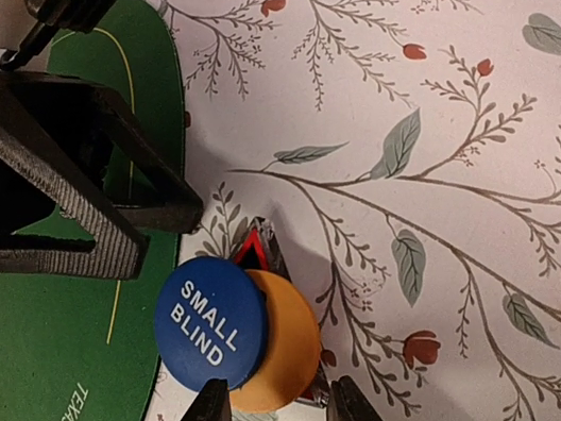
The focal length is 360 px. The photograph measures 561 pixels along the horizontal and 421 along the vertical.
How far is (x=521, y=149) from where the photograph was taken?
97 millimetres

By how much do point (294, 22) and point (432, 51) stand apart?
0.07 m

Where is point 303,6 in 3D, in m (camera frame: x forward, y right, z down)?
(0.152, 0.011, -0.096)

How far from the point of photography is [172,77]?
7.14 inches

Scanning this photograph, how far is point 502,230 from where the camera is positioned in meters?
0.10

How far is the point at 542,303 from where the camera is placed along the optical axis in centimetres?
8.5

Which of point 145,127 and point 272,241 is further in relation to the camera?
point 145,127

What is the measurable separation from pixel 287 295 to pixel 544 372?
0.275ft

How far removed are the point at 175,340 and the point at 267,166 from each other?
2.91 inches

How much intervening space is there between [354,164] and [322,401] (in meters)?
0.08

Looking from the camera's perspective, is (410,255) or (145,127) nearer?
(410,255)

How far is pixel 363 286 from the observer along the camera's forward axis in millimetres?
112

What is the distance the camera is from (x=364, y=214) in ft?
0.39

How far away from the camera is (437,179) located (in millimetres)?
109

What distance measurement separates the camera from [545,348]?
0.08m

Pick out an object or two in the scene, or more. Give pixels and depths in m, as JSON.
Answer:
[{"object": "dark red-edged triangular marker", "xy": [254, 248], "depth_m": 0.124}, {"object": "orange disc", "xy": [290, 349], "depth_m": 0.103}]

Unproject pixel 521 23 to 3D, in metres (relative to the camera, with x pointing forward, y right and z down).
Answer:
(0.103, 0.091, -0.069)

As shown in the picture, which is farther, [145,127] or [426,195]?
[145,127]
